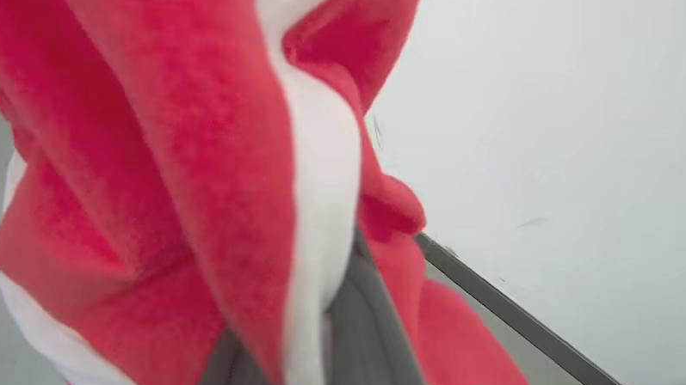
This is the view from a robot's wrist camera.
How far from the camera would you say the spot at (520, 26) is, in centimetres? Reply in plain English. The spot at (520, 26) sits about 48.1 centimetres away.
How far from the camera would you say the spot at (419, 64) is, in centimetres? Reply in plain English. The spot at (419, 64) sits about 52.0 centimetres away.
How far from the camera would you say the spot at (659, 156) is, in centimetres? Reply in plain English. The spot at (659, 156) sits about 44.0 centimetres away.
How far from the camera would you say the spot at (418, 61) is, in centimetres? Reply in plain English. The spot at (418, 61) sits about 51.9 centimetres away.
How far from the camera would you say the spot at (511, 116) is, in centimetres? Reply in plain English. The spot at (511, 116) sits about 49.9 centimetres away.
